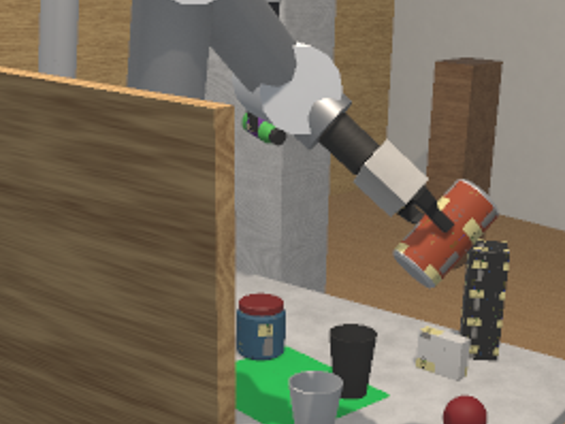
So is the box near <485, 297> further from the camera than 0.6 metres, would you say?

Yep

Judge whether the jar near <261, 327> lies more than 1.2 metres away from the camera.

Yep

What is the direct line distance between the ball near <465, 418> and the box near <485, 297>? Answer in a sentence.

From the ball near <465, 418> to the box near <485, 297> it is 0.33 metres.

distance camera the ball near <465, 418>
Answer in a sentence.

The distance from the camera to the ball near <465, 418> is 1.29 metres.

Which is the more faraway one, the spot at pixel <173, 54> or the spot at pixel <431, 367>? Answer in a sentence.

Between the spot at pixel <173, 54> and the spot at pixel <431, 367>, the greater distance from the camera belongs to the spot at pixel <431, 367>.

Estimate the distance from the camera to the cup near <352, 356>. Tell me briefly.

The cup near <352, 356> is at a depth of 1.42 metres.

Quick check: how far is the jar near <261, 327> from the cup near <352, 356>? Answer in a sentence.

The actual distance between the jar near <261, 327> and the cup near <352, 356> is close to 0.21 metres.

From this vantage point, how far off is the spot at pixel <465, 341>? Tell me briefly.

The depth of the spot at pixel <465, 341> is 1.51 metres.

